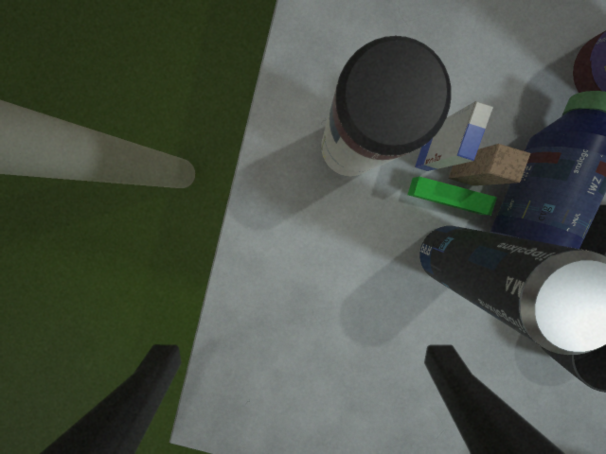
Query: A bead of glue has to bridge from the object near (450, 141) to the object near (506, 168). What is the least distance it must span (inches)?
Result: approx. 0.8 inches
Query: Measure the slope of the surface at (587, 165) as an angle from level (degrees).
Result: approx. 14 degrees
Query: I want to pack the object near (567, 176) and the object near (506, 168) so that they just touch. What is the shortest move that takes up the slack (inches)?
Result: approx. 0.7 inches
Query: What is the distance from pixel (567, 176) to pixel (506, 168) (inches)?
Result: approx. 1.9 inches
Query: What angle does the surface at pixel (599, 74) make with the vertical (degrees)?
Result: approx. 0 degrees
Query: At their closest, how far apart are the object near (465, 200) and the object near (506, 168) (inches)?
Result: approx. 0.3 inches
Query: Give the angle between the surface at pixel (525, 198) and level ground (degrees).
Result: approx. 66 degrees
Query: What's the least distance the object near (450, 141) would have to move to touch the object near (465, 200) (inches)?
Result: approx. 0.3 inches
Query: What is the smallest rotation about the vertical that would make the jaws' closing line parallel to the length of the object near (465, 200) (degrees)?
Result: approx. 15 degrees
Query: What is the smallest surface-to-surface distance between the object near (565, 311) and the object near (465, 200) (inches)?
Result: approx. 0.6 inches
